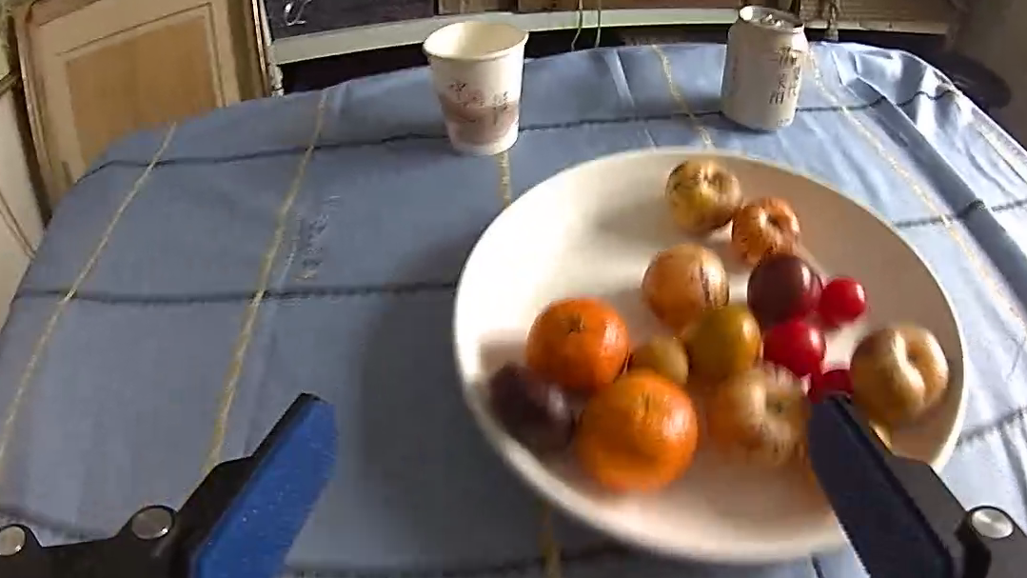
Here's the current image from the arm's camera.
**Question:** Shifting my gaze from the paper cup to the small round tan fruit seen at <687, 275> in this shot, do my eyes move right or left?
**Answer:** right

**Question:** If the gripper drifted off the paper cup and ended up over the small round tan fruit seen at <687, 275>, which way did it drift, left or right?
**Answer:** right

